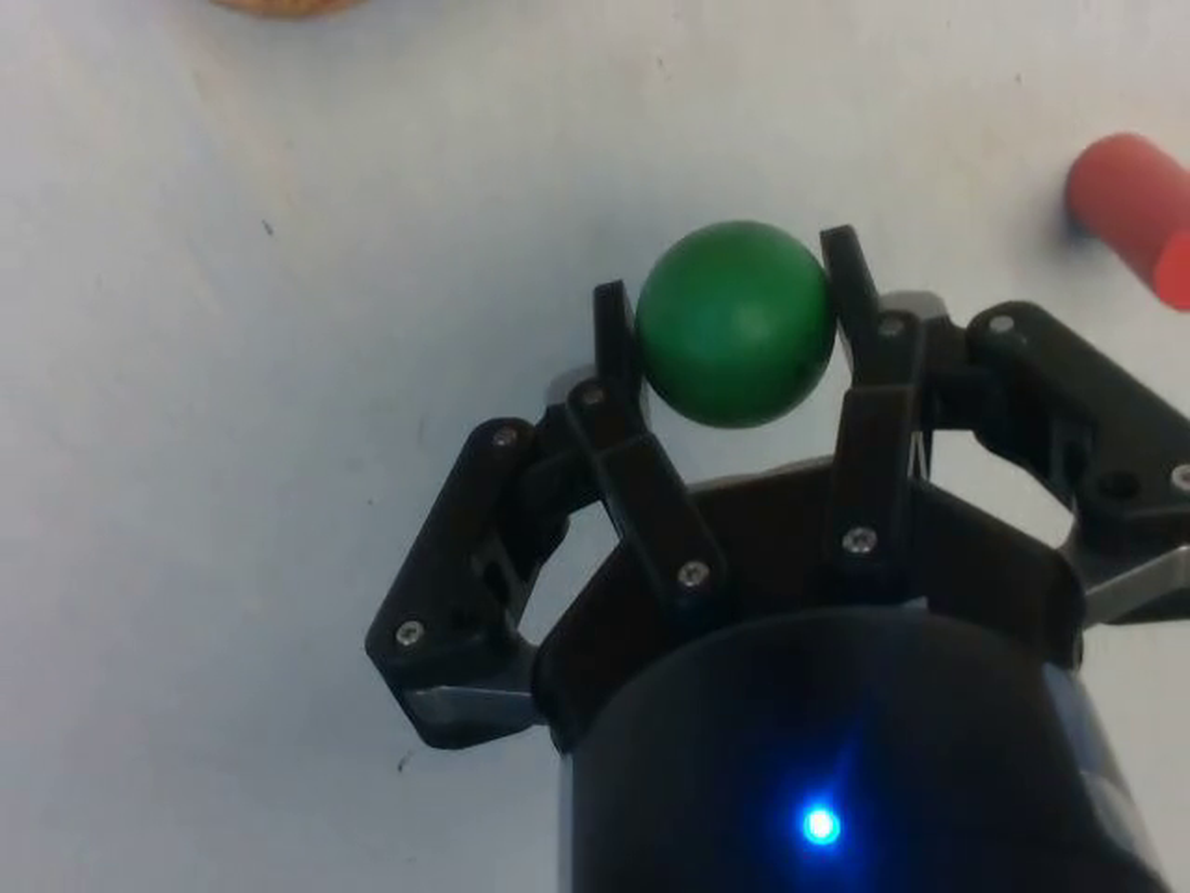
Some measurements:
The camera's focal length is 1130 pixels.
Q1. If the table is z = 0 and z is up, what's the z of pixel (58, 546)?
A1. Its height is 0 millimeters.

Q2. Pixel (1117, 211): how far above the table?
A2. Its height is 30 millimeters.

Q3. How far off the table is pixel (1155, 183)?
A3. It's 33 millimeters up.

